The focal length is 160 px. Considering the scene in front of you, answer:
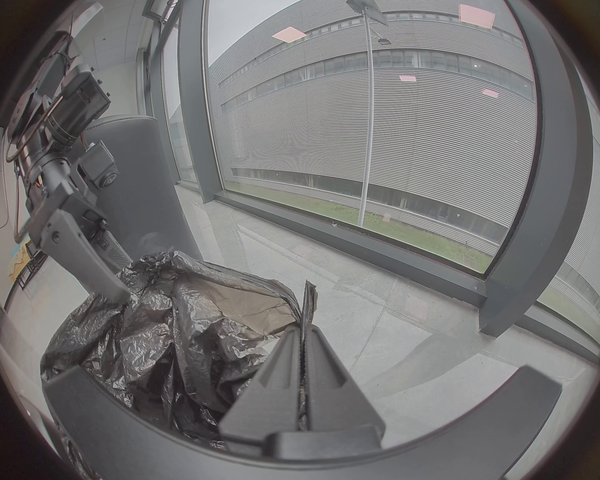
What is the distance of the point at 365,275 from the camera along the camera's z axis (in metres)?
0.356

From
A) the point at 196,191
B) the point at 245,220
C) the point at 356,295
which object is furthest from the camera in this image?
the point at 196,191

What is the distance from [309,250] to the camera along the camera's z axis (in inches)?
17.93

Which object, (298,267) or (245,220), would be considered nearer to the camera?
(298,267)

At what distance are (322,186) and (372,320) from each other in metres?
0.405

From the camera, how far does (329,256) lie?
42.6 cm

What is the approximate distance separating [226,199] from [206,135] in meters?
0.374

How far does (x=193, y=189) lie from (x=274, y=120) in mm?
953

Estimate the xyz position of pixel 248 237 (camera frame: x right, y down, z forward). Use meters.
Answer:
(-0.170, -0.012, 0.548)

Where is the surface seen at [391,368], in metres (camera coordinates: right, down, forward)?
(0.147, 0.200, 0.192)

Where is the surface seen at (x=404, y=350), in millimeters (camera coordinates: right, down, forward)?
(179, 183, 209)

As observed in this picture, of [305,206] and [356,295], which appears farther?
[305,206]

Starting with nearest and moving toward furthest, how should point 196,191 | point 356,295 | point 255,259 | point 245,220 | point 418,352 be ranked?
point 418,352 < point 356,295 < point 255,259 < point 245,220 < point 196,191

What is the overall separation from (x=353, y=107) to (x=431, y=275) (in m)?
0.440

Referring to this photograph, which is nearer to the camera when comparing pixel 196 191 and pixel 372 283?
pixel 372 283

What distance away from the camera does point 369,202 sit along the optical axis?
42.6cm

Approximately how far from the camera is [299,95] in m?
0.393

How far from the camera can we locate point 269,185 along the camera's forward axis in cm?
65.9

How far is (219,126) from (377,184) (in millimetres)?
804

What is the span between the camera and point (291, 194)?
60.6cm

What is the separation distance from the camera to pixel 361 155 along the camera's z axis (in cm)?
38.2

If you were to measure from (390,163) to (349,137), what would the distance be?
0.130m

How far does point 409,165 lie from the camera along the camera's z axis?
0.317 meters
